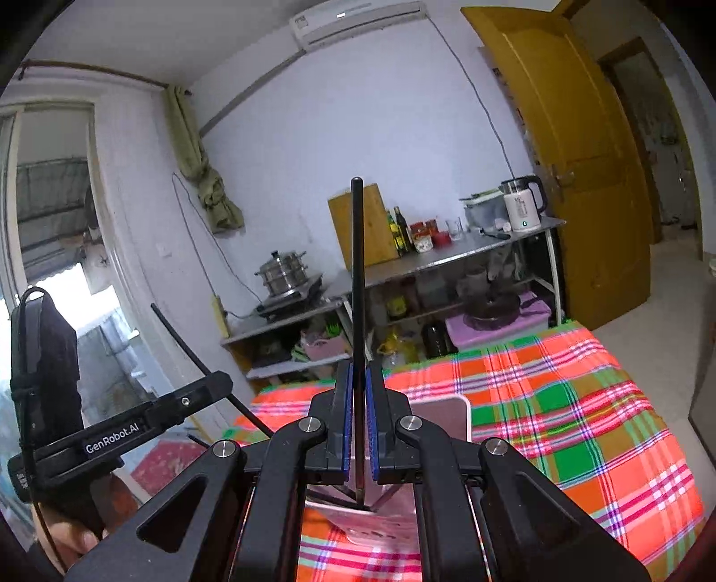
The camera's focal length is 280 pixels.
The distance from the camera to the spot at (514, 115) is 4 feet.
The scene depth at the spot at (223, 322) is 5 feet.
Looking through the camera, the spot at (479, 213) is about 4 feet away.
Measured point to point, the spot at (455, 358) and the spot at (223, 322) are 4 feet apart.
